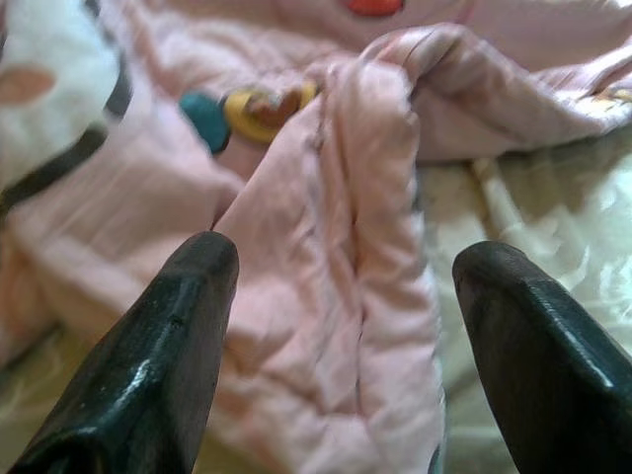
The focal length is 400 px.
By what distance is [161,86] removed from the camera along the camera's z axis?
0.268 metres

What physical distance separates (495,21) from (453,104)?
12.3 cm

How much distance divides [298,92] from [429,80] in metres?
0.090

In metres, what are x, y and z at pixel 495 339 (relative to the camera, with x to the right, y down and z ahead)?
(0.036, 0.021, 0.081)

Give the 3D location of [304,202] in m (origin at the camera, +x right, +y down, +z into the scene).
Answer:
(-0.008, -0.020, 0.245)

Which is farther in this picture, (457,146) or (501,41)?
(501,41)

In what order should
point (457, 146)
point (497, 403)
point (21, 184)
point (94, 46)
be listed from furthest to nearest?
1. point (457, 146)
2. point (94, 46)
3. point (21, 184)
4. point (497, 403)

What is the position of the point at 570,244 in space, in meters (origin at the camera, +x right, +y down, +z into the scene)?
(0.195, 0.007, 0.305)

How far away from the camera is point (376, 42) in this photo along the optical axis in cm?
26.9

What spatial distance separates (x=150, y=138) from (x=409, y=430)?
8.42 inches

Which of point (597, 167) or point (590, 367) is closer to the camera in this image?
point (590, 367)

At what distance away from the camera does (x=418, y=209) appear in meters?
0.245

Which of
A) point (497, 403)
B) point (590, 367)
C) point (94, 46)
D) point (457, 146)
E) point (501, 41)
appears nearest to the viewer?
point (590, 367)

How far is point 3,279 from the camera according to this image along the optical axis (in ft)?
0.696

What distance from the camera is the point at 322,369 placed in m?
0.223

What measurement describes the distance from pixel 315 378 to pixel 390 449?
2.12 inches

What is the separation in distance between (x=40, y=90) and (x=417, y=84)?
22.1 cm

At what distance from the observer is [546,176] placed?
330 mm

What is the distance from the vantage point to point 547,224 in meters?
0.311

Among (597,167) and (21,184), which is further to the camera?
(597,167)

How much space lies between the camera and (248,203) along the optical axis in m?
0.237

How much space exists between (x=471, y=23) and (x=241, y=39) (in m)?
0.197

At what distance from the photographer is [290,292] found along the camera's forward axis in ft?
0.765
